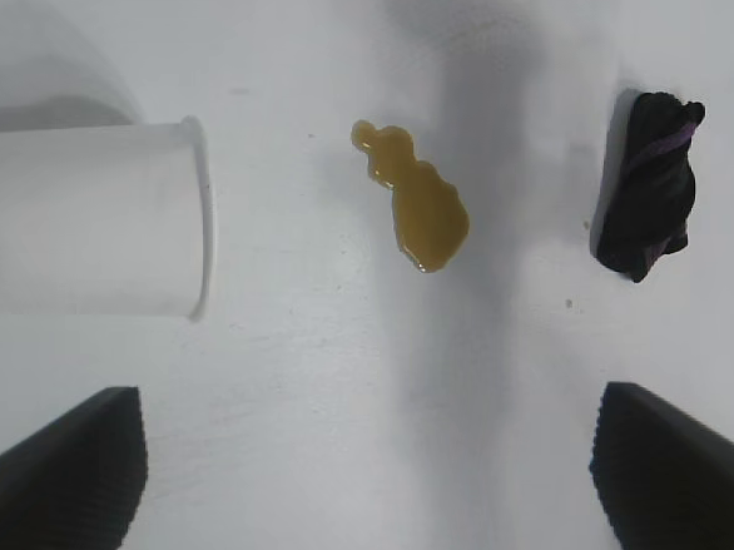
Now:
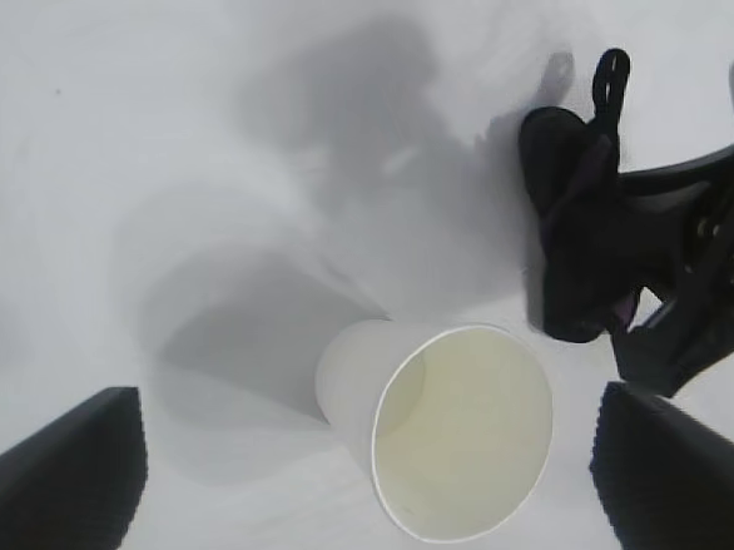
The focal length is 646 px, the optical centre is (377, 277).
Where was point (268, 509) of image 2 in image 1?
hidden
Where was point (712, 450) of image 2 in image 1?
on the gripper
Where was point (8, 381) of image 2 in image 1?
out of view
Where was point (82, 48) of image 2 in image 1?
out of view
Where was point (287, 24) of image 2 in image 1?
out of view
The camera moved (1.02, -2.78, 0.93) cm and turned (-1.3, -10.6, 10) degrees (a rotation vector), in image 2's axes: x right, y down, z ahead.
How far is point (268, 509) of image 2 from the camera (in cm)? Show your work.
Match in image 1: hidden, so can't triangulate
Depth by eye: about 25.7 cm
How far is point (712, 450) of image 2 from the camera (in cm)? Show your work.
Match in image 1: it moves with the camera, so can't triangulate
Depth by eye: about 9.4 cm
